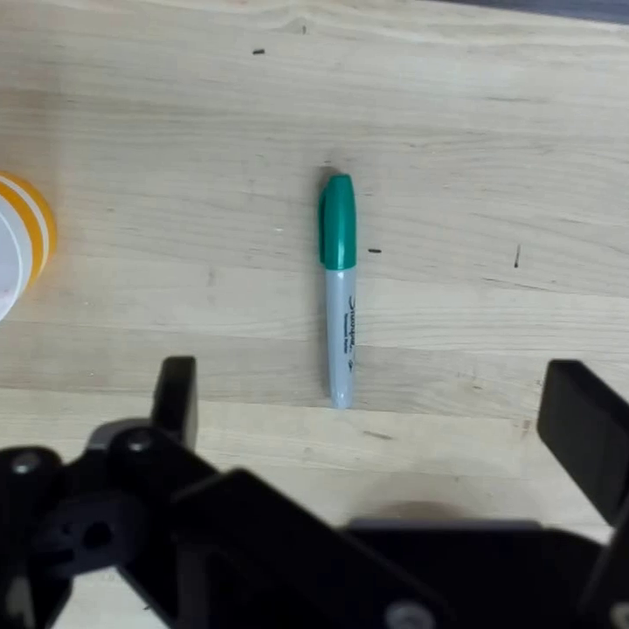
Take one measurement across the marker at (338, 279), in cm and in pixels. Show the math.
Real span: about 13.9 cm
Opposite edges: (335, 176), (343, 408)
Span in the image = sqrt((343 - 335)^2 + (408 - 176)^2) = 232 px
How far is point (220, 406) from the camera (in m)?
0.40
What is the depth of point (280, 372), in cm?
39.2
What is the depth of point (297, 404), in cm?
39.9
